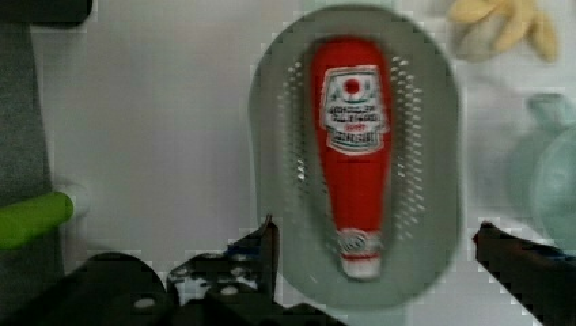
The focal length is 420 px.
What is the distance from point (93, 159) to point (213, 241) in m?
0.135

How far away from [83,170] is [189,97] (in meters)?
0.118

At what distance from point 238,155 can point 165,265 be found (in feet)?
0.397

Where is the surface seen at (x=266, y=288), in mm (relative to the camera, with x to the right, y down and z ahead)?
(-7, 35, 114)

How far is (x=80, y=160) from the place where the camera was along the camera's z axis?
389 millimetres

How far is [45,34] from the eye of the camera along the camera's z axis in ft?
1.287

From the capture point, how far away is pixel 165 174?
394mm

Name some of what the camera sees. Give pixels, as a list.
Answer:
- ketchup [349,148]
- strainer [434,169]

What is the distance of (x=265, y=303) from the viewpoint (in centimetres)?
9.7

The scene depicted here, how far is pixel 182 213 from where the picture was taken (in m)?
0.391

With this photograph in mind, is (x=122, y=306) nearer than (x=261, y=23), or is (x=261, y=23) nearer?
(x=122, y=306)

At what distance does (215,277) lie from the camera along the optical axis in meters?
0.111

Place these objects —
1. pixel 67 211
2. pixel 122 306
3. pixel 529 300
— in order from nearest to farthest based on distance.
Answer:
1. pixel 122 306
2. pixel 529 300
3. pixel 67 211

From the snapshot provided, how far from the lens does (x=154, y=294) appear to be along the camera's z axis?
0.319 feet

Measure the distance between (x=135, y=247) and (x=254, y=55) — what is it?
210 millimetres

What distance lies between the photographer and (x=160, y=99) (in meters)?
0.400

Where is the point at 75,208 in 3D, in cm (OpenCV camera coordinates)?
(-19.5, 4.5, 37.6)

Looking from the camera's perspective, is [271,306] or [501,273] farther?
[501,273]
